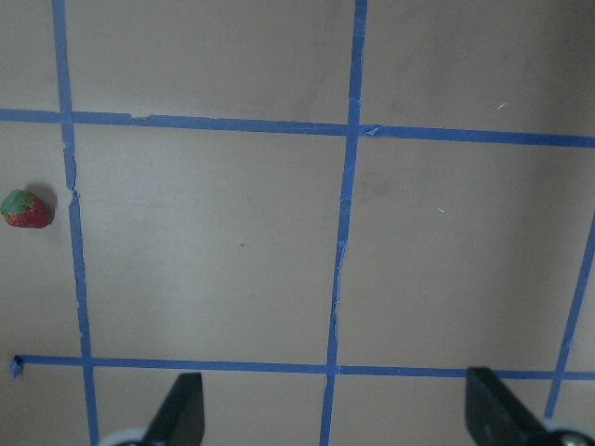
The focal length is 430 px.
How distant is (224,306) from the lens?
16.27 inches

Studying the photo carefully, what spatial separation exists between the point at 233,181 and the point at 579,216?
0.318 meters

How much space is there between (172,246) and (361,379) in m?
0.230

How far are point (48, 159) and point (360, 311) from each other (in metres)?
0.312

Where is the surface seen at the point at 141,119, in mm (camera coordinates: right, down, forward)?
(-133, -89, 364)

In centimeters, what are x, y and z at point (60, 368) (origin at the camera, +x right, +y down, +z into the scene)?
(-23.6, 14.3, 42.7)

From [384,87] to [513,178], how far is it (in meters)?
0.143

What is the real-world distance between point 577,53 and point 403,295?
0.255 meters

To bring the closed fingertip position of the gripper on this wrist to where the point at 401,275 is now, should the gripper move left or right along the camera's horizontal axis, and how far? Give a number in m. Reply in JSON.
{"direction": "right", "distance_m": 0.085}

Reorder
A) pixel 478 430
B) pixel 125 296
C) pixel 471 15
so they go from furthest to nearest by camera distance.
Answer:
1. pixel 125 296
2. pixel 471 15
3. pixel 478 430

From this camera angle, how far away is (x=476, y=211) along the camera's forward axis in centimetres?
39.3

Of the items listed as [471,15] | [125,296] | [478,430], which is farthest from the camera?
[125,296]

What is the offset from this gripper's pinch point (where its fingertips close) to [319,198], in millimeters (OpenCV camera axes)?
(6, -81, 226)

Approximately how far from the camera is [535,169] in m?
0.384

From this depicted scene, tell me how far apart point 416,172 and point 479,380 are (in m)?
0.269

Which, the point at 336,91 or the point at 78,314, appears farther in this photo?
the point at 78,314

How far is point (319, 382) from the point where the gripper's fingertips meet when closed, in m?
0.297

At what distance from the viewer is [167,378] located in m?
0.433

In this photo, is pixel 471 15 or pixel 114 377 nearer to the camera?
pixel 471 15

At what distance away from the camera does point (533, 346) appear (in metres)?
0.433

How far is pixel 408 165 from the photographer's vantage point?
0.381 meters

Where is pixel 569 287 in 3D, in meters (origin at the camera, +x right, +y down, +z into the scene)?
(0.262, 0.061, 0.416)

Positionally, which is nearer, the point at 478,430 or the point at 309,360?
the point at 478,430

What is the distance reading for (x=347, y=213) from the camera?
391 mm

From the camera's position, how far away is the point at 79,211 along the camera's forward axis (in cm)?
38.4

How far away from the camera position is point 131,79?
35.6 cm

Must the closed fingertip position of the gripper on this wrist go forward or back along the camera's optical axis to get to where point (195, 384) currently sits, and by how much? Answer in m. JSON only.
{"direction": "back", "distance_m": 0.024}
